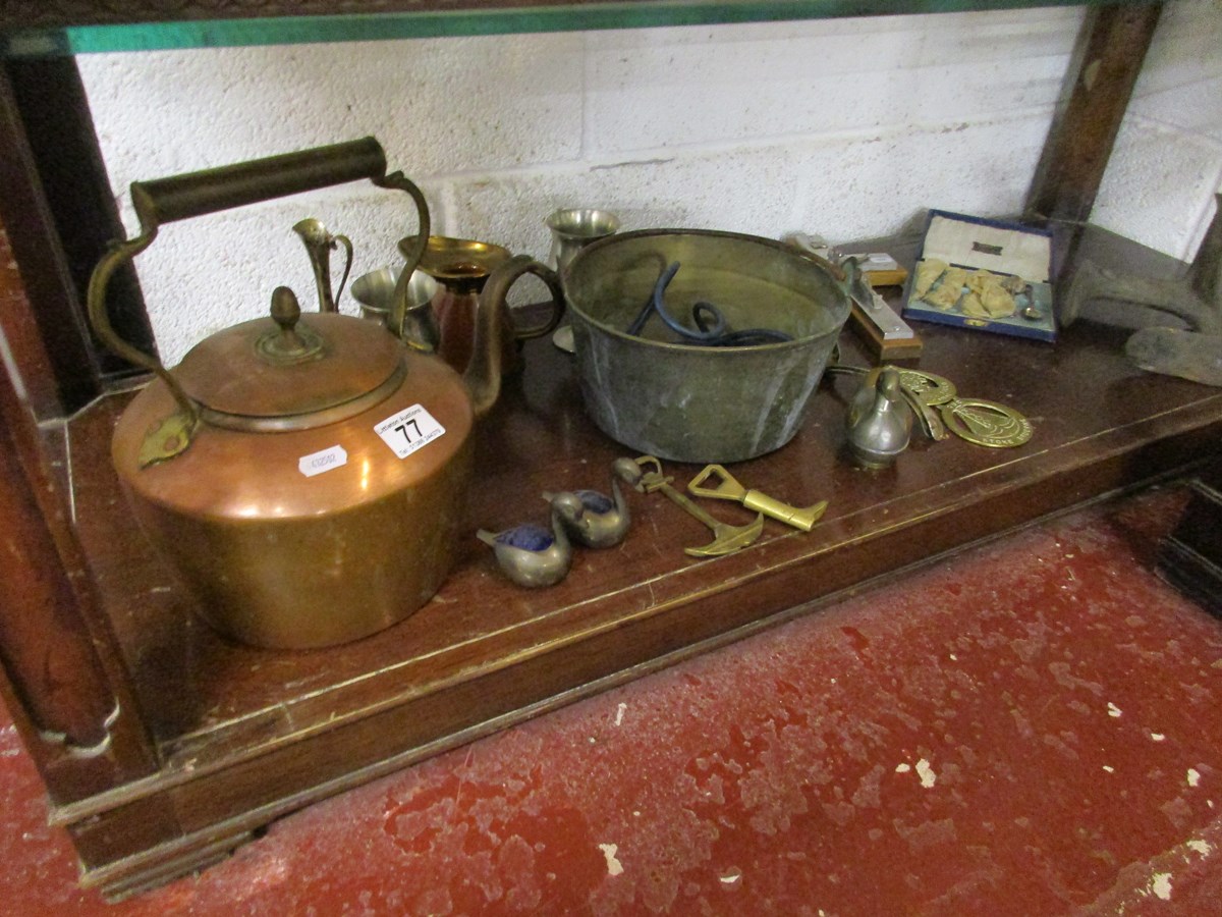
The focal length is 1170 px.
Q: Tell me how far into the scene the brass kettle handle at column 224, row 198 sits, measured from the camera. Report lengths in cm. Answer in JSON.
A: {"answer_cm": 66.8}
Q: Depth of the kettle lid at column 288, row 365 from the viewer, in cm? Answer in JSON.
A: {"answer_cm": 70.2}
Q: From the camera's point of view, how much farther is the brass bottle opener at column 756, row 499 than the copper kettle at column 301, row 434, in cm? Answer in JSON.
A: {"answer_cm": 22.2}
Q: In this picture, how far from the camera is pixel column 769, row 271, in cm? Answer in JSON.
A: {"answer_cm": 103.3}
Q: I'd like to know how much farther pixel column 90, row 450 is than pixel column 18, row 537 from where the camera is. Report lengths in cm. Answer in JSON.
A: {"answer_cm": 34.7}
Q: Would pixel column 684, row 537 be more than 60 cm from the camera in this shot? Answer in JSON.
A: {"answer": true}
